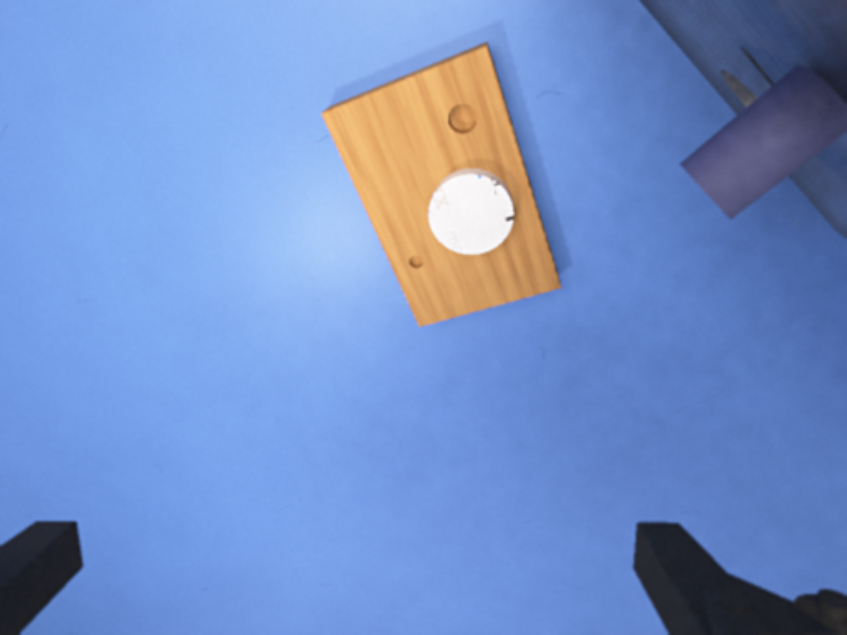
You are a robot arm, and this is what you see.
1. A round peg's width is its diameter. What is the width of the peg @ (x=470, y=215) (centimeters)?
3.5
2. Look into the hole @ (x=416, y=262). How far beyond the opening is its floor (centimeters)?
0.3
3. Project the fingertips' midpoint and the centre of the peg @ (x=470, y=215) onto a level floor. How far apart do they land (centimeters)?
1.8
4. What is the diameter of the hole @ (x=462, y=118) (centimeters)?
1.1
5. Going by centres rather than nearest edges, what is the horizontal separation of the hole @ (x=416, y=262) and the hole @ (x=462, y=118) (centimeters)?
6.6
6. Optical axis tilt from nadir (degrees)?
32
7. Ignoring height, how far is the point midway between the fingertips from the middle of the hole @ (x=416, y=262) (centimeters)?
2.0
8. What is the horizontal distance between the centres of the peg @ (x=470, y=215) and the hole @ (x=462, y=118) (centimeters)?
3.7
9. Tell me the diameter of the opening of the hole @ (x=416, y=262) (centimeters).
0.6
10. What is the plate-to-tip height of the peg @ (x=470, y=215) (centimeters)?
0.8
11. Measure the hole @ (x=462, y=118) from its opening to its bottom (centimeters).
0.6
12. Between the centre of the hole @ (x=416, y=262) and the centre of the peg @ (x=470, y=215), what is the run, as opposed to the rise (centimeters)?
3.6
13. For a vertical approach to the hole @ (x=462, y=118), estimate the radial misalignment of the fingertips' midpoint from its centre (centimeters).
4.6
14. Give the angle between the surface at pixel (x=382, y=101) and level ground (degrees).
1
